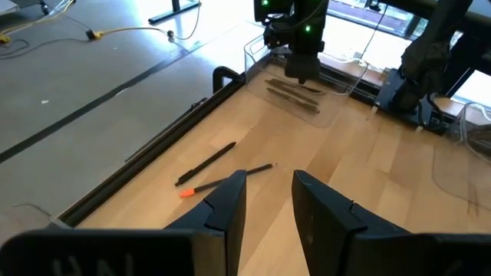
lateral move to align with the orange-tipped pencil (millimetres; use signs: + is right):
-112
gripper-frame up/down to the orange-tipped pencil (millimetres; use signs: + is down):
+171
